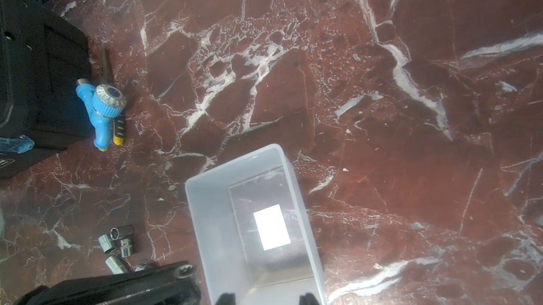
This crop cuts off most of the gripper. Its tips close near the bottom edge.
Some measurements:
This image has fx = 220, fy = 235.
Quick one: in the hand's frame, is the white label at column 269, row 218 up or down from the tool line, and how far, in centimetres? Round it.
down by 7
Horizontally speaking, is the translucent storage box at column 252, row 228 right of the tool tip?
no
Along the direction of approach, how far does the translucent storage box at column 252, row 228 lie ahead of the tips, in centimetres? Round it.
16
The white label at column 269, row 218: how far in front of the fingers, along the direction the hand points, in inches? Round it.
6
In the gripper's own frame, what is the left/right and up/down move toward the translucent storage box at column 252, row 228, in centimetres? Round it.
left by 2 and down by 9
